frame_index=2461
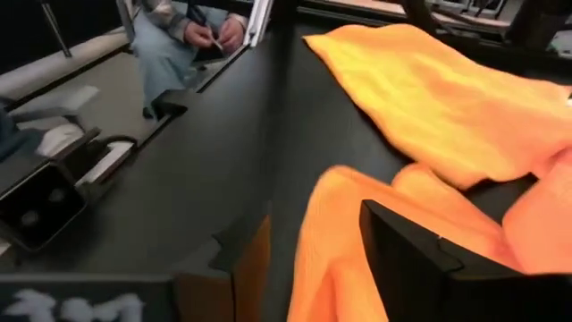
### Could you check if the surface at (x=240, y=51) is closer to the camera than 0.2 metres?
no

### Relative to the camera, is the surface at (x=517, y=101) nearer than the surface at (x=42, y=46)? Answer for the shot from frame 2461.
yes

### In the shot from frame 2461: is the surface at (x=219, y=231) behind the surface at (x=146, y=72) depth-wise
no

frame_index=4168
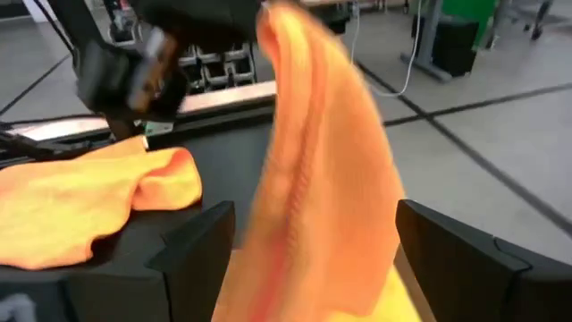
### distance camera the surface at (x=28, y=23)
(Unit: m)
4.794 metres

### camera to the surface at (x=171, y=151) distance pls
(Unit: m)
0.458 metres

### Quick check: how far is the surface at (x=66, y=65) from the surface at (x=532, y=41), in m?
5.061 metres

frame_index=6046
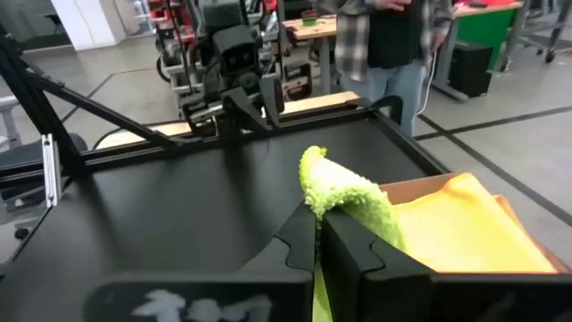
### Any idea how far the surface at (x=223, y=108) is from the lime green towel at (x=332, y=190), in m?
0.303 metres

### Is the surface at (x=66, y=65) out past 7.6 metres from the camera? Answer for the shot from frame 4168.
no

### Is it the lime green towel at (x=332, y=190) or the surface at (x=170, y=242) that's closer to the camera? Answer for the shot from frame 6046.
the lime green towel at (x=332, y=190)

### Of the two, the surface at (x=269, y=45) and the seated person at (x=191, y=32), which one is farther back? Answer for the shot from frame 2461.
the seated person at (x=191, y=32)

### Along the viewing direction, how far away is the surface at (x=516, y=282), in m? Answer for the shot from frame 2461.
0.042 metres

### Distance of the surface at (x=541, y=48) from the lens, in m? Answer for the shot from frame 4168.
2.783 metres

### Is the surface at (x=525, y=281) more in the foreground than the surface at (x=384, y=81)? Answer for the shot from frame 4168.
yes

